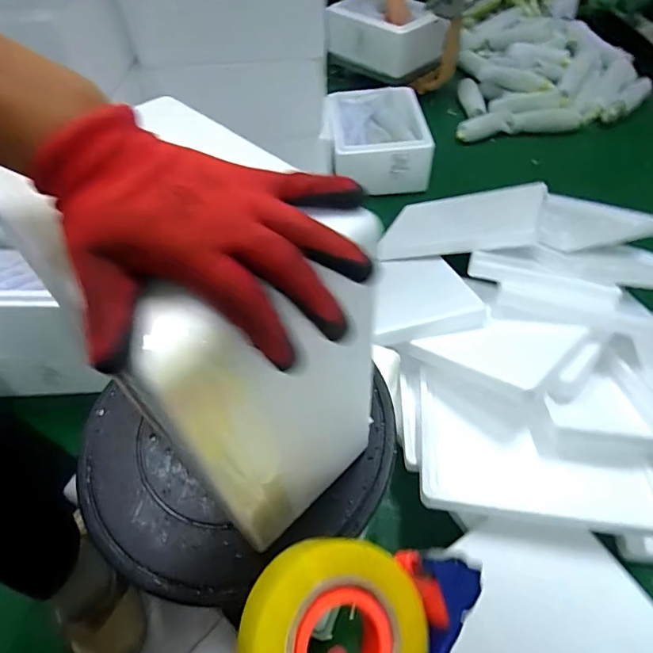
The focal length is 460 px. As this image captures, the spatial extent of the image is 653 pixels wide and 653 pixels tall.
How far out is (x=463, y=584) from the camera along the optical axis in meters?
0.347

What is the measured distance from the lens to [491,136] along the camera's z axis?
1481 millimetres

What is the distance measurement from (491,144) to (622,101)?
45.4 cm

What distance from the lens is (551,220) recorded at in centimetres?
102.4

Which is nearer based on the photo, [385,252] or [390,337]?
[390,337]

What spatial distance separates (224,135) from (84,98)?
17.2cm

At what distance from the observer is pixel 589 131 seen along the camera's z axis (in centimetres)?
147.5

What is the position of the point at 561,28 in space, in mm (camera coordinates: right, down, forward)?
(855, -1086, 1685)

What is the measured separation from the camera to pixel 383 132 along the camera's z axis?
1.291 m

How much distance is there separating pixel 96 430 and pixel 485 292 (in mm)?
735

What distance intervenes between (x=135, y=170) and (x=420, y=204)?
1062mm

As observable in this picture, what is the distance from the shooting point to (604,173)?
1.419 meters

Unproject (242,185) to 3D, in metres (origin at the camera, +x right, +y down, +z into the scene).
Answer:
(-0.048, -0.081, 0.264)

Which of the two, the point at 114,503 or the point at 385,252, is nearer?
the point at 114,503

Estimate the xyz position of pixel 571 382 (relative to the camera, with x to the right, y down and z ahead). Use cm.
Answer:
(38.6, 8.8, 72.9)

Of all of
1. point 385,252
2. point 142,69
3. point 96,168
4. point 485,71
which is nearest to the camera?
point 96,168

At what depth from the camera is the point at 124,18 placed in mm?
784

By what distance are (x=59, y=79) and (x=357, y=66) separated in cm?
164.6

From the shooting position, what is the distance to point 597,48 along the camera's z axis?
5.146 feet

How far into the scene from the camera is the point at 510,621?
0.643 meters

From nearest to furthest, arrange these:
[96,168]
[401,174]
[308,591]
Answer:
[96,168]
[308,591]
[401,174]

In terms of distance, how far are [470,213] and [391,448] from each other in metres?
0.714

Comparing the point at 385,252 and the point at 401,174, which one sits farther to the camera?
the point at 401,174
